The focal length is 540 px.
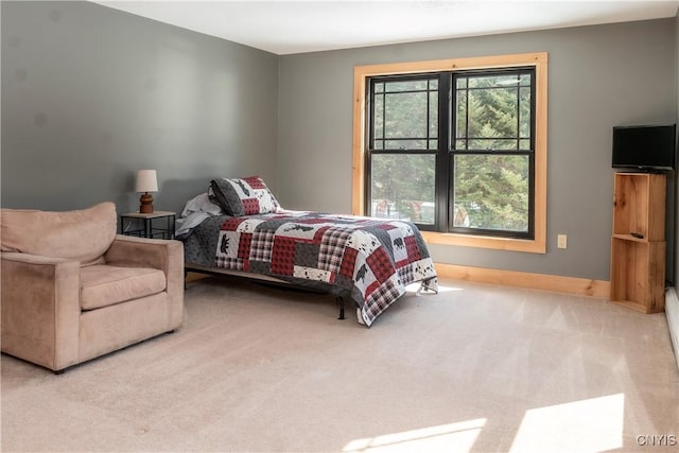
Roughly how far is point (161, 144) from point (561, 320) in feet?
11.6

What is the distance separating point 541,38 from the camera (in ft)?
15.7

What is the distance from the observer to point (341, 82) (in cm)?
581

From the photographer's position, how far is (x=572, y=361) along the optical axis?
10.1 feet

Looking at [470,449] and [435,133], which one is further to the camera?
[435,133]

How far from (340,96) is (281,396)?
3.94 meters

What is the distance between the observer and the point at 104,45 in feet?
13.9

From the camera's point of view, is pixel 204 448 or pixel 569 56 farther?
pixel 569 56

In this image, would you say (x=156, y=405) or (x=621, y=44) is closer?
(x=156, y=405)

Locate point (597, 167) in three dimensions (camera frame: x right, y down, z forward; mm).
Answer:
(2199, -506, 4637)

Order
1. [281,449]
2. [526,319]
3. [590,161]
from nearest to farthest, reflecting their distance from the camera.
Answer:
[281,449] → [526,319] → [590,161]

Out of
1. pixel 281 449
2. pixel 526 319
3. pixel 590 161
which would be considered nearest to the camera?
pixel 281 449

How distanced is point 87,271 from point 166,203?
1.63 m

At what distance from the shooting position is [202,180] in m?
5.22

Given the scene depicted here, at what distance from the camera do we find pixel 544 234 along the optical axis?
485 centimetres

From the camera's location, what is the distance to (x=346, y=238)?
12.7ft

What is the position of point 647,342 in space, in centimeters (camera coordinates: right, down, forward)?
(192, 72, 340)

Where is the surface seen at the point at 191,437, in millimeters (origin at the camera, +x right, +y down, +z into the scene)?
(-592, 845, 2180)

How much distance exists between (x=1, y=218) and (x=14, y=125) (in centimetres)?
83

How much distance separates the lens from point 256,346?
330 centimetres

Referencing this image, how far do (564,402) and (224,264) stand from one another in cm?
277

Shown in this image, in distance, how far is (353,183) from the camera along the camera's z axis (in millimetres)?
5809

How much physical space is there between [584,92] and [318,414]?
12.1 feet
